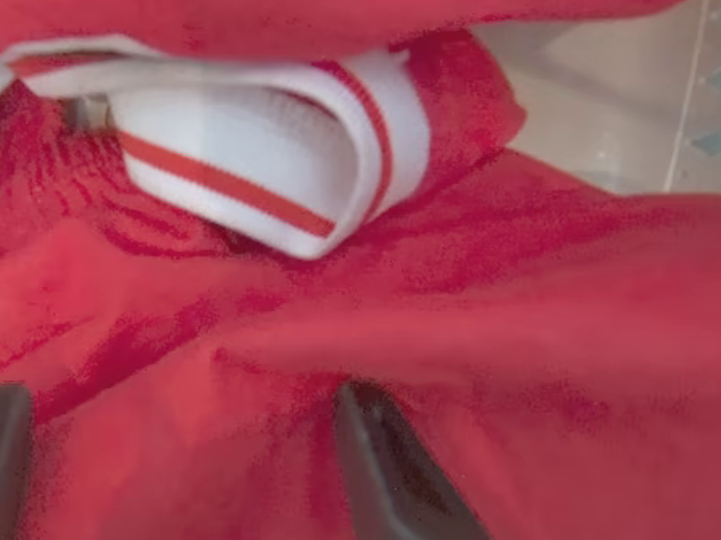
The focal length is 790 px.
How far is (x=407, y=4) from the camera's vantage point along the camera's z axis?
0.113 metres

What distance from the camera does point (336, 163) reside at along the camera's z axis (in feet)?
0.382

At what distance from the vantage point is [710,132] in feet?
0.517

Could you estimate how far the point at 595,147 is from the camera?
172 mm

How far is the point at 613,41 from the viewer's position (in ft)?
0.552
